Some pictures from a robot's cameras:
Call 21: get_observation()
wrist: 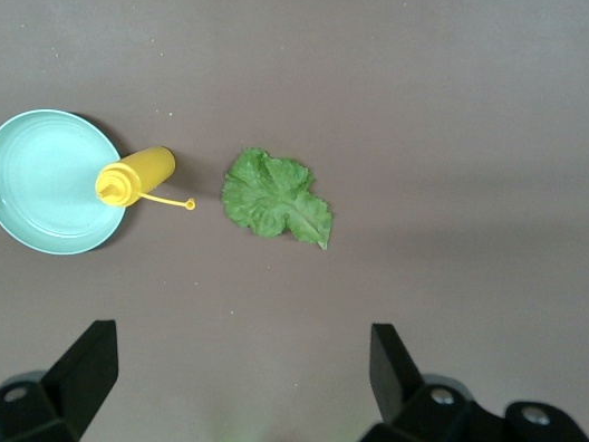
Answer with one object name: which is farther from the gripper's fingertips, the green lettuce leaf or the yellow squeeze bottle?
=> green lettuce leaf
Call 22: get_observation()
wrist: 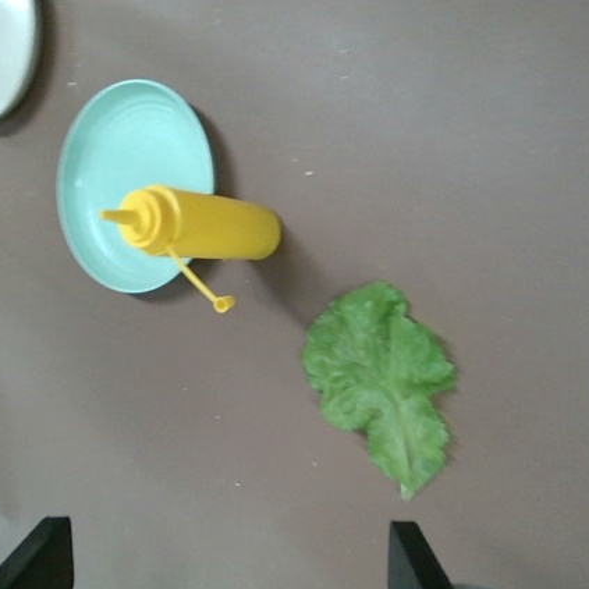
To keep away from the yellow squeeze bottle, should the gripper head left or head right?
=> right
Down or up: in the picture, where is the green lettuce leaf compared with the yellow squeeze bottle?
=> down
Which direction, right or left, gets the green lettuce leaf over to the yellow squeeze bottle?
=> left
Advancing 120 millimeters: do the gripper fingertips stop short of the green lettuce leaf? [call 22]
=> yes
